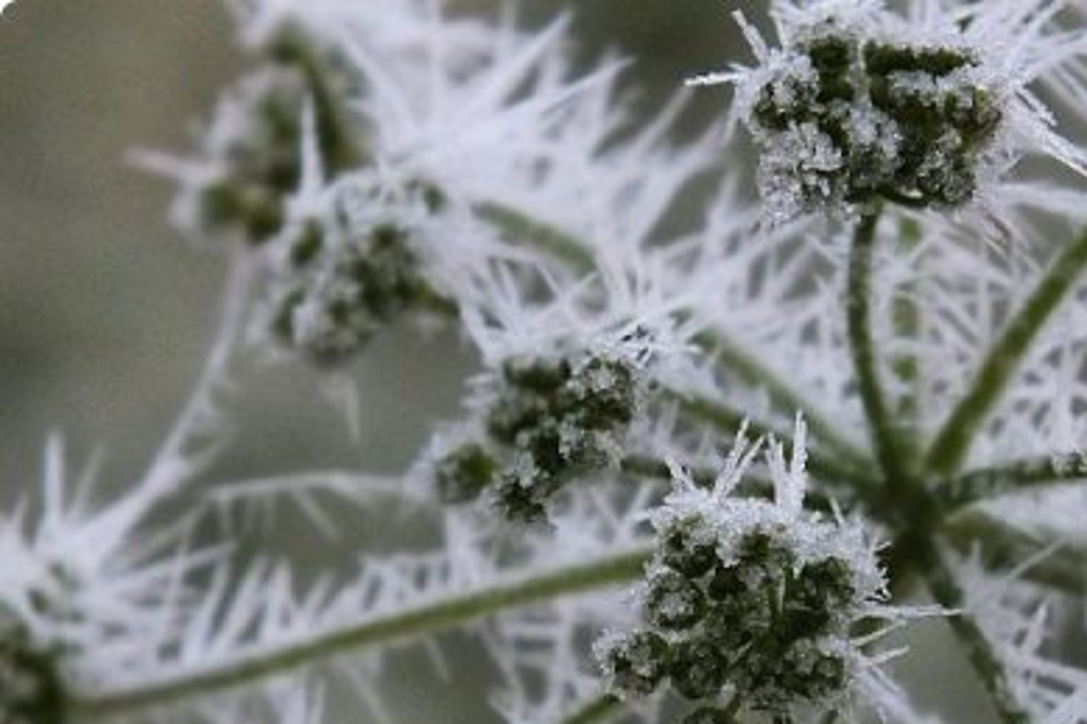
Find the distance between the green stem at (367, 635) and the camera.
176 millimeters
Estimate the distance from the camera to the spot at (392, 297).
175 millimeters
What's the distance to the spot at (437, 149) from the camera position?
183 millimeters
